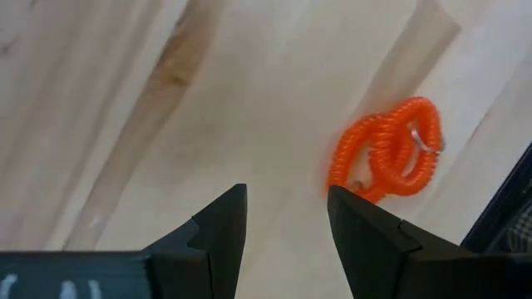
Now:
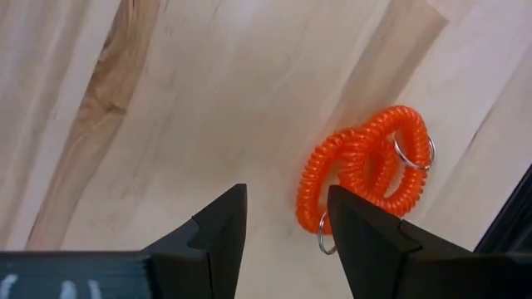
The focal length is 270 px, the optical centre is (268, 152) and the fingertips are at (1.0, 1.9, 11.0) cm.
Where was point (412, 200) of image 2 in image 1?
[425, 180]
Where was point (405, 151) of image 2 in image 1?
[421, 137]
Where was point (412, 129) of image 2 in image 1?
[428, 119]
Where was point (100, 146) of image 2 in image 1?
[162, 115]
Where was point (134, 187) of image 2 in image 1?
[185, 156]
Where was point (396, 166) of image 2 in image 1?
[412, 150]
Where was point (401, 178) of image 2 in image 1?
[416, 161]
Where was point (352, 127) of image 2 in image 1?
[377, 113]
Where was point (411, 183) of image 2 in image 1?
[424, 165]
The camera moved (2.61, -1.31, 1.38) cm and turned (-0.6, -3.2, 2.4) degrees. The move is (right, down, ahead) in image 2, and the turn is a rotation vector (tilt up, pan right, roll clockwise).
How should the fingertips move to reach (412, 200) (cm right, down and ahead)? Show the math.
In image 1: (425, 180)
Lens distortion: small
Corrected for the turn = (425, 180) rotated by (0.6, 3.2, -2.4) degrees = (447, 171)
Disparity in x = 447 − 412 = 35 px
Pixels from centre = 447 − 268 = 179 px
Depth = (focal length × move right − pixels from centre × move ahead) ÷ disparity = (270 × 2.61 − 179 × 1.38) ÷ 35 = (704.7 − 247.02) ÷ 35 = 457.68 ÷ 35 = 13.1 cm
Right of the camera = (x − centre x) × depth ÷ focal length = (412 − 268) × 13.1 ÷ 270 = 7.0 cm
Down from the camera = (y − centre y) × depth ÷ focal length = (200 − 152) × 13.1 ÷ 270 = 2.3 cm
Offset = (right, down, depth) − fingertips = (7.0, 2.3, 13.1) − (1.0, 1.9, 11.0) = (6.0, 0.4, 2.1) cm
Between the fingers? no
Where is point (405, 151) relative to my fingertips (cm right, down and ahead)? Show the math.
In image 1: (421, 137)
Lens distortion: small
Corrected for the turn = (421, 137) rotated by (0.6, 3.2, -2.4) degrees = (441, 127)
Disparity in x = 441 − 405 = 36 px
Pixels from centre = 441 − 268 = 173 px
Depth = (focal length × move right − pixels from centre × move ahead) ÷ disparity = (270 × 2.61 − 173 × 1.38) ÷ 36 = (704.7 − 238.74) ÷ 36 = 465.96 ÷ 36 = 12.9 cm
Right of the camera = (x − centre x) × depth ÷ focal length = (405 − 268) × 12.9 ÷ 270 = 6.5 cm
Down from the camera = (y − centre y) × depth ÷ focal length = (151 − 152) × 12.9 ÷ 270 = 0.0 cm
Offset = (right, down, depth) − fingertips = (6.5, 0.0, 12.9) − (1.0, 1.9, 11.0) = (5.5, -1.9, 1.9) cm
Between the fingers? no
